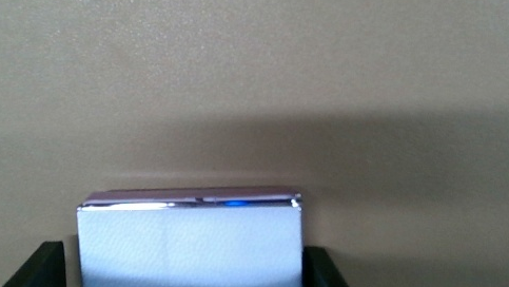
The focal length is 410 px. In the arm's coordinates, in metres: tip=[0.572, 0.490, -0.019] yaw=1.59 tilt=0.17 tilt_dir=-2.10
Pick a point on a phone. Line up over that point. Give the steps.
Phone: pixel (193, 270)
Going straight down, the gripper lands at: (188, 254)
Error right in the image ≈ 0.008 m
Error up in the image ≈ 0.008 m (as if seen from straight overhead; perspective puts the point's pixel below the landing spot)
Image right, in the arm's axes = (cos(yaw), sin(yaw)) = (cos(1.59), sin(1.59)) = (-0.019, 1.000)
Image up, in the arm's axes = (-sin(yaw), cos(yaw)) = (-1.000, -0.019)
Move = error right * image right + error up * image up = 0.008 * (-0.019, 1.000) + 0.008 * (-1.000, -0.019) = (-0.008, 0.008) m
Goal = tip + move = (0.572, 0.490) + (-0.008, 0.008) = (0.564, 0.498) m
Distance to move = sqrt((-0.008)^2 + 0.008^2) = 0.011 m
Lined up to begin with (within 0.02 m)? 0.011 < 0.02, so yes
